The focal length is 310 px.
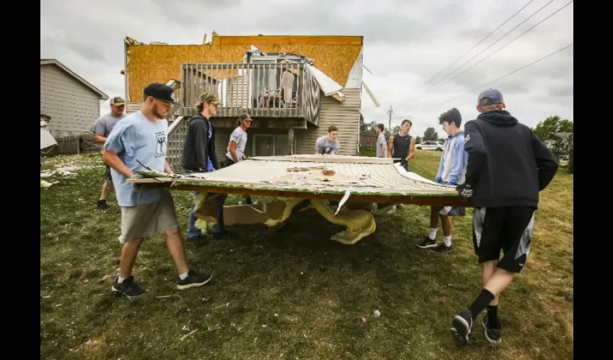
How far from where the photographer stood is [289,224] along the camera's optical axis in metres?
4.72

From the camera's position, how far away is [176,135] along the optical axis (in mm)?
8188

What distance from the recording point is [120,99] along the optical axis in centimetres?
473

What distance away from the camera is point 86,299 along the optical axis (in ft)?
8.32

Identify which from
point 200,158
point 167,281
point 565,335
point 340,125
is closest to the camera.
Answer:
point 565,335

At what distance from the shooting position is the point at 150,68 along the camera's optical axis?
40.9 feet

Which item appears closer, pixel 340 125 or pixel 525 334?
pixel 525 334

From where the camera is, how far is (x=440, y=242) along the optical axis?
427cm

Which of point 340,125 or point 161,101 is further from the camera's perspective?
point 340,125

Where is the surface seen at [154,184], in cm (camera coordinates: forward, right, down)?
(238, -118, 4)

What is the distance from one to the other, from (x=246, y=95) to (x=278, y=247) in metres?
6.33

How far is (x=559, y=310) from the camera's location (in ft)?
8.37

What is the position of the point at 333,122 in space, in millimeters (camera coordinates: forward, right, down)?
(11727, 1034, -2220)

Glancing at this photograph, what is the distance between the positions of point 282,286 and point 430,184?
5.45 ft

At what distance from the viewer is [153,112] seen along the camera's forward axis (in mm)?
2512

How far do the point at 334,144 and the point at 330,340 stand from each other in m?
4.84

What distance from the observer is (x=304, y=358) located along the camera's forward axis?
6.35 ft

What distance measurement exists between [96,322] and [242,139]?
123 inches

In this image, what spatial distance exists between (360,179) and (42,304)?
2927 millimetres

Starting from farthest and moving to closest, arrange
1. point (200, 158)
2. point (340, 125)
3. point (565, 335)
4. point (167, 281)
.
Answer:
point (340, 125) → point (200, 158) → point (167, 281) → point (565, 335)

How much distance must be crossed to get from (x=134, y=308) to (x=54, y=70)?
18650 millimetres

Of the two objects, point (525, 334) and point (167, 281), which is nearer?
point (525, 334)

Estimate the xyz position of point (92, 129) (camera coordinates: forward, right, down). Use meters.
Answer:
(4.61, -3.22, -0.75)
